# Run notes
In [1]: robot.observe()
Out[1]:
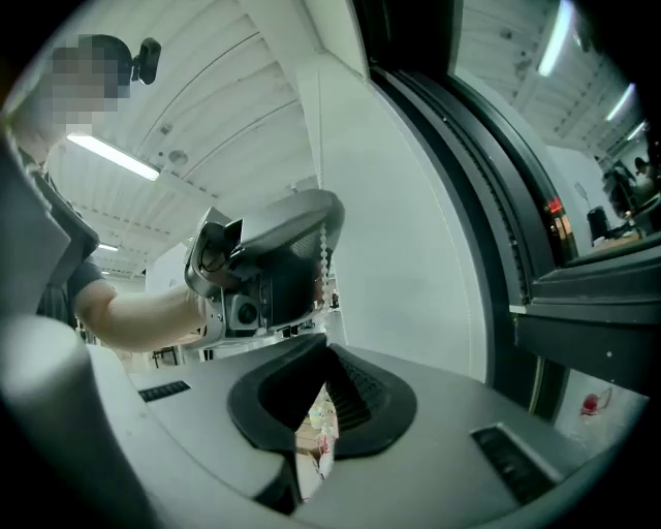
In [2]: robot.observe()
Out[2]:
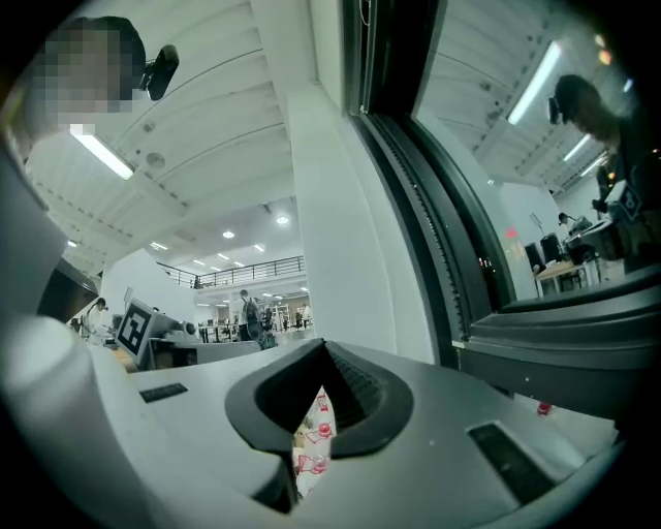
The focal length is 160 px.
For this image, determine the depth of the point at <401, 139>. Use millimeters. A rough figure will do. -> The depth of the point at <401, 139> is 357mm.
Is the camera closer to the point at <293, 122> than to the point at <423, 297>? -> No
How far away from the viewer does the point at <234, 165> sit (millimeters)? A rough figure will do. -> Seen from the camera, the point at <234, 165> lies at a depth of 1413mm.
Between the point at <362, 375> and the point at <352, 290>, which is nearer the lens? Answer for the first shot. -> In the comparison between the point at <352, 290> and the point at <362, 375>, the closer to the camera is the point at <362, 375>.
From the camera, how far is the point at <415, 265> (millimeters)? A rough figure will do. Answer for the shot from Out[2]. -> Relative to the camera, the point at <415, 265> sits at a depth of 323mm.
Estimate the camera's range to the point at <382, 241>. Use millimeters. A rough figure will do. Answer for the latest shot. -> Looking through the camera, the point at <382, 241> is about 358mm away.
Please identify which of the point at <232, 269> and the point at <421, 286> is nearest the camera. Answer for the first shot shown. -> Of the two, the point at <232, 269> and the point at <421, 286>, the one nearest the camera is the point at <232, 269>.
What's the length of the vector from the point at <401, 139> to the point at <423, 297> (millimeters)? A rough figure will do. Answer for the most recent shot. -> In the real scene, the point at <401, 139> and the point at <423, 297> are separated by 436mm, point to point.
